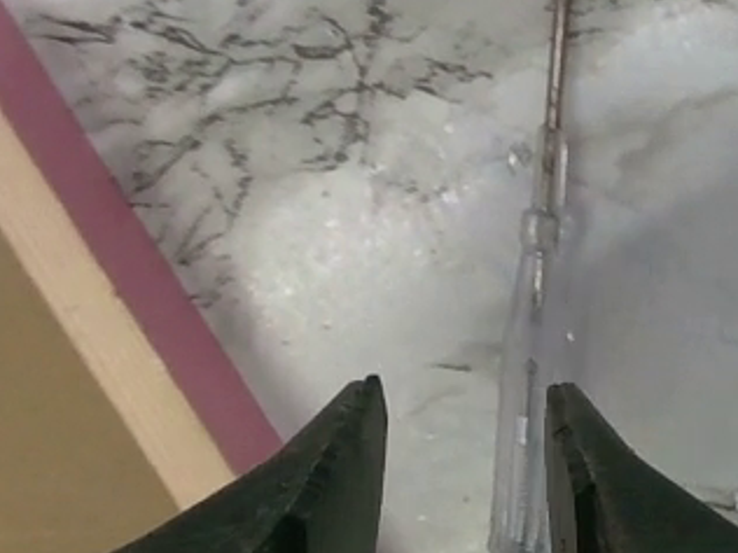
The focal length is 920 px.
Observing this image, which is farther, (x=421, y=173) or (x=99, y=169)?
(x=99, y=169)

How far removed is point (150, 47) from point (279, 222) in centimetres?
4.4

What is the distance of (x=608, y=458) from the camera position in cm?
10.4

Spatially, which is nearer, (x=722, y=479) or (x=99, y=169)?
(x=722, y=479)

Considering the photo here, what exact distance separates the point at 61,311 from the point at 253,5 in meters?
0.07

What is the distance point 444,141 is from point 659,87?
0.04 metres

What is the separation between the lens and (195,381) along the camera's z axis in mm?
189

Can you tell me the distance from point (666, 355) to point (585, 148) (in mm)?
43

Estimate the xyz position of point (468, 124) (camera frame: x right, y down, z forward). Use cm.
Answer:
(1.9, -2.9, 17.5)

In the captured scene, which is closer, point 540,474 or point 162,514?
point 540,474

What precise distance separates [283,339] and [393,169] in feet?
0.14

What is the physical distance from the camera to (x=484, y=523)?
0.19 metres

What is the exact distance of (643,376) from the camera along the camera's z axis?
6.80 inches

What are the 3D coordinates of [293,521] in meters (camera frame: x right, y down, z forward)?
(-0.007, 0.024, 0.092)

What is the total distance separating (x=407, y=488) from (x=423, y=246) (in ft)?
0.17

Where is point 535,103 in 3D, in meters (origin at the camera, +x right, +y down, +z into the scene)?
(0.031, -0.032, 0.170)

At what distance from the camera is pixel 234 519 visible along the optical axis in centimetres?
9.3

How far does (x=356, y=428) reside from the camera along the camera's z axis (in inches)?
4.91

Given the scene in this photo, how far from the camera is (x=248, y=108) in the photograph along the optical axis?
189 mm

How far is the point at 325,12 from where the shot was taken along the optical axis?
18.0cm

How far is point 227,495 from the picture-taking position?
101mm
